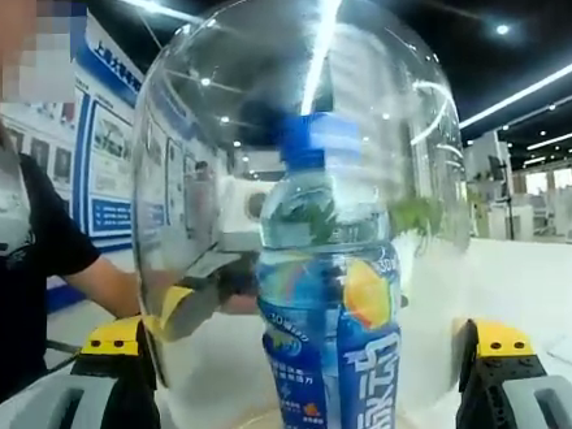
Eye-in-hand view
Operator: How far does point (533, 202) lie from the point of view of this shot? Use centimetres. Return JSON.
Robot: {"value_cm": 307.6}
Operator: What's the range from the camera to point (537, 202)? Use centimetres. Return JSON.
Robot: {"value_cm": 304.0}
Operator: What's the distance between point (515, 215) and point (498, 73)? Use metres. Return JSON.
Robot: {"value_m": 2.067}
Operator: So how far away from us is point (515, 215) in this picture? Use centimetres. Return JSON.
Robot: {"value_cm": 300.8}
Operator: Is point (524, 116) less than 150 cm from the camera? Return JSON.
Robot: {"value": false}
